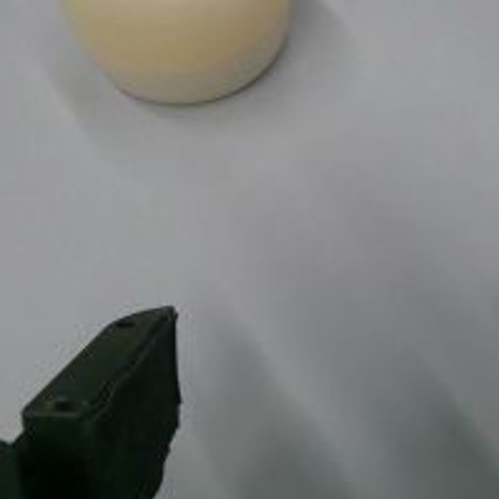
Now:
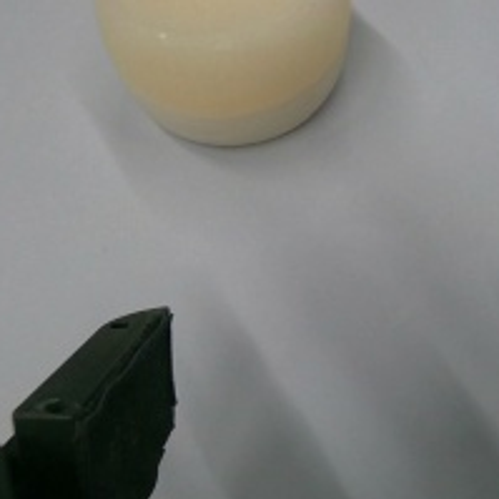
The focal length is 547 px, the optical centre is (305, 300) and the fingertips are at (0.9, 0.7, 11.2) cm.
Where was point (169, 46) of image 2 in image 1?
[120, 2]
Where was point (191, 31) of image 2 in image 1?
out of view
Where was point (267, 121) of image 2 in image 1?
[216, 77]
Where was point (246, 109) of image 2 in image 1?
[196, 64]
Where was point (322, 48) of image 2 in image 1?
[266, 5]
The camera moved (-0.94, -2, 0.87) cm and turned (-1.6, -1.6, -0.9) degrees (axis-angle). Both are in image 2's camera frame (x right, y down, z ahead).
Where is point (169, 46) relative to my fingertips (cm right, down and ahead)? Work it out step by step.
Match in image 1: (120, 2)
Lens distortion: small
With the camera's turn undone = (120, 2) rotated by (1.6, 1.6, 0.9) degrees = (139, -18)
Shift in y = -18 - 46 = -64 px
Pixels from centre = -18 - 300 = -318 px
Depth = (focal length * move down - pixels from centre * move ahead) / shift = (547 * (-2) - (-318) * 0.87) / (-64) = (-1094 - (-276.66)) / (-64) = -817.34 / (-64) = 12.8 cm
Right of the camera = (x - centre x) * depth / focal length = (169 - 305) * 12.8 / 547 = -3.2 cm
Down from the camera = (y - centre y) * depth / focal length = (46 - 300) * 12.8 / 547 = -5.9 cm
From the fingertips = (right, down, depth) - fingertips = (-3.2, -5.9, 12.8) - (0.9, 0.7, 11.2) = (-4.1, -6.6, 1.6) cm
Between the fingers? no
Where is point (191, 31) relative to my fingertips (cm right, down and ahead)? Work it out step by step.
Match in image 1: out of view, so can't triangulate
Depth by eye: about 12.2 cm
Right of the camera = (x - centre x) * depth / focal length = (191 - 305) * 12.2 / 547 = -2.5 cm
Down from the camera = (y - centre y) * depth / focal length = (31 - 300) * 12.2 / 547 = -6.0 cm
From the fingertips = (right, down, depth) - fingertips = (-2.5, -6.0, 12.2) - (0.9, 0.7, 11.2) = (-3.4, -6.7, 1.0) cm
Between the fingers? no
